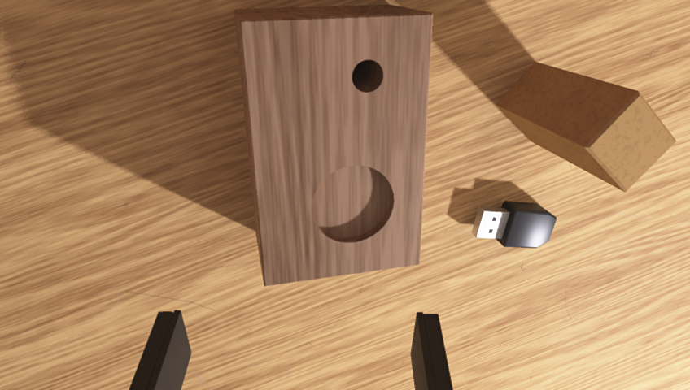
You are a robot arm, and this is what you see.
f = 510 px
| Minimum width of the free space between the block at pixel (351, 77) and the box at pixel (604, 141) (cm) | 4.2 centimeters |
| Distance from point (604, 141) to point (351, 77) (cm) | 7.6 centimeters |
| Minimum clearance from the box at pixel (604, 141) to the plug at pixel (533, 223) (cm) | 2.6 centimeters |
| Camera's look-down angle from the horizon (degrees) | 63° |
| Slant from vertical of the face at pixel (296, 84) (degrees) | 90° |
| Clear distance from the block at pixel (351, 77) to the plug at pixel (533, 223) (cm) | 3.7 centimeters |
